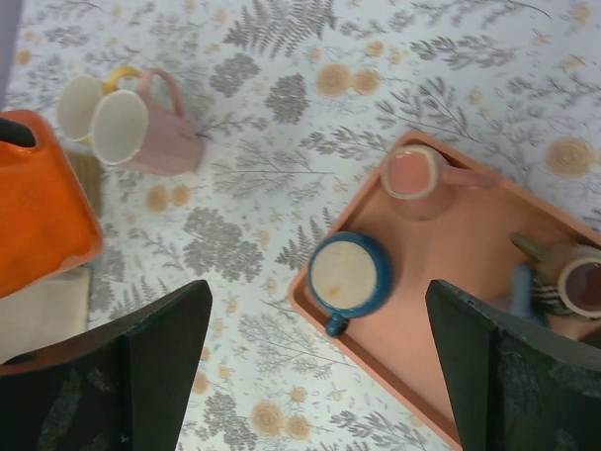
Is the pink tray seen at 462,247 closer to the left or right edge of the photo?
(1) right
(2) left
1
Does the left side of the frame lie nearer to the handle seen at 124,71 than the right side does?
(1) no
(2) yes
2
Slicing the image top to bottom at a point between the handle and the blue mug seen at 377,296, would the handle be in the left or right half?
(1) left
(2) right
1
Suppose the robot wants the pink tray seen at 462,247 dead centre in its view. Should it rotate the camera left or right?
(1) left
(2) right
2
